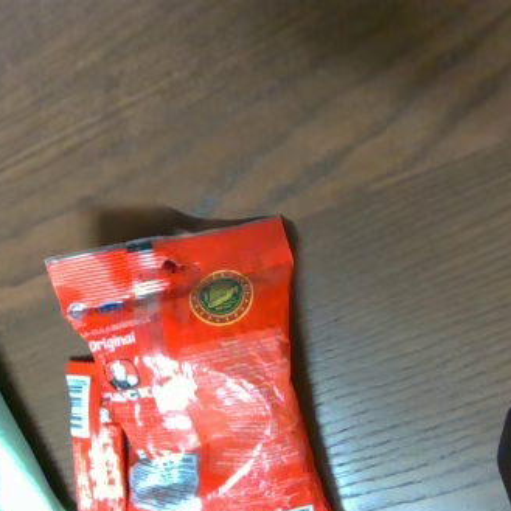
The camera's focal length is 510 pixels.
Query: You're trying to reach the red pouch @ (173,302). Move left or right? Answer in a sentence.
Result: To reach the red pouch @ (173,302), the hand has to go left.
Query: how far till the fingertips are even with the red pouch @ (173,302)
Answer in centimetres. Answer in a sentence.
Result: Moving straight along its axis, the tool tip reaches the level of the red pouch @ (173,302) after 13.4cm.
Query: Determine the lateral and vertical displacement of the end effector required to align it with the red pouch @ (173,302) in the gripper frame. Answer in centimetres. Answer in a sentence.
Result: Aligning the claw with the red pouch @ (173,302) in gripper coordinates takes 2.8cm left and 3.5cm down.
